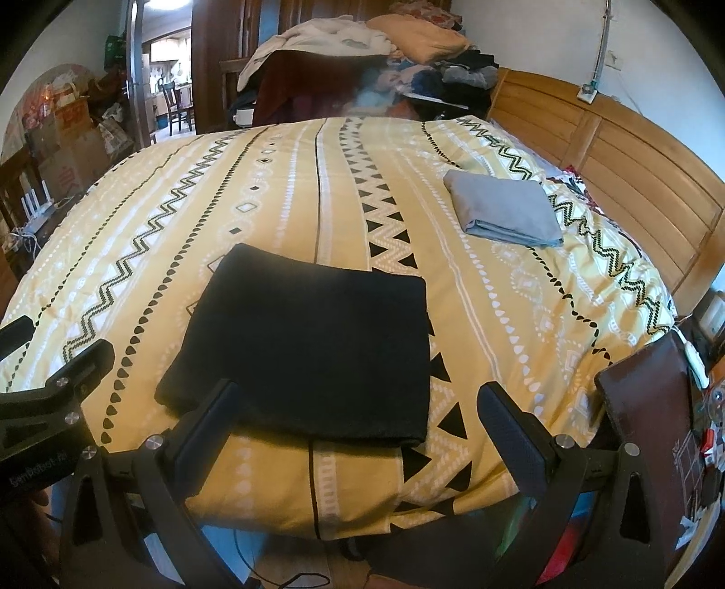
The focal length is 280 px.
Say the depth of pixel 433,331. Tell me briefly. The depth of pixel 433,331 is 15.4 inches.
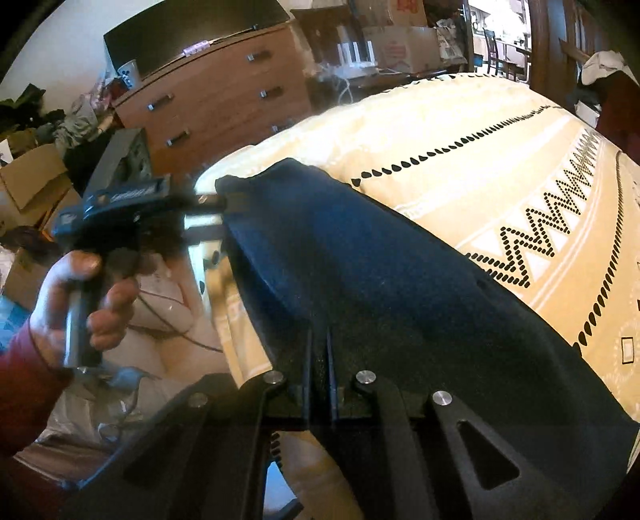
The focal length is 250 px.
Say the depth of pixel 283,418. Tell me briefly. The depth of pixel 283,418 is 2.5 inches.
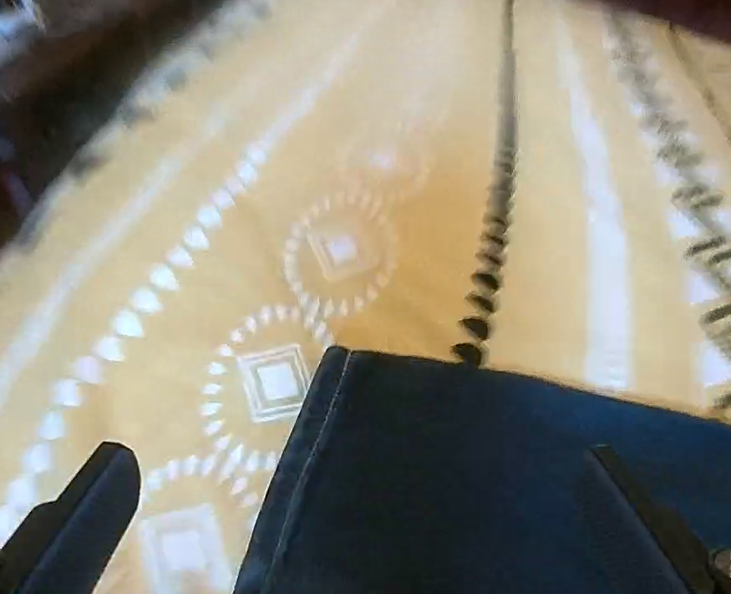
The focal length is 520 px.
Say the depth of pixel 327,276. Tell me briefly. The depth of pixel 327,276 is 11.7 inches.
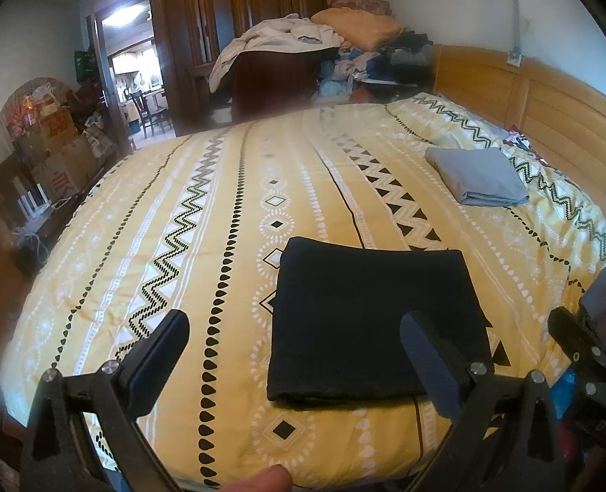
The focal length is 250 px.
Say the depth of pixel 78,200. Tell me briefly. The depth of pixel 78,200 is 42.6 inches.
